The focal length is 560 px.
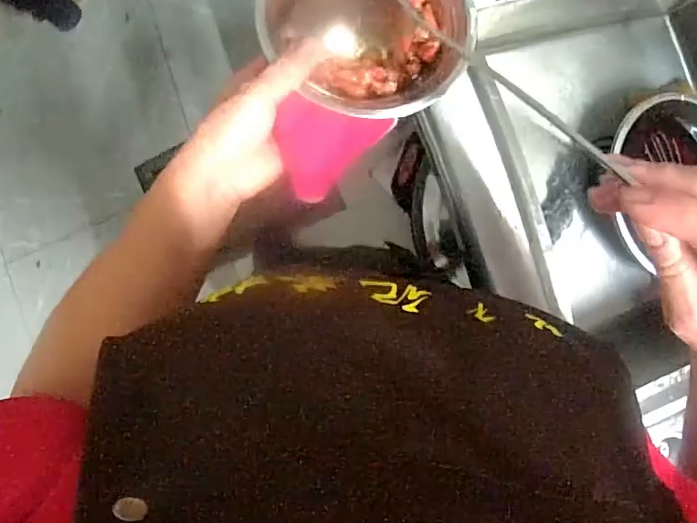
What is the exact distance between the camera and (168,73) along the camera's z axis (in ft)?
4.076

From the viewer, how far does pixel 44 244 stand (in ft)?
4.205

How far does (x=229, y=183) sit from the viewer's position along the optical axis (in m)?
0.375

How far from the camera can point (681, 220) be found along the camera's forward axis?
220mm

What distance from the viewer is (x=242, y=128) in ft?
1.190

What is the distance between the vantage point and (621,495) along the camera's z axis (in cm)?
19.1

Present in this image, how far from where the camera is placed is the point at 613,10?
29.21 inches
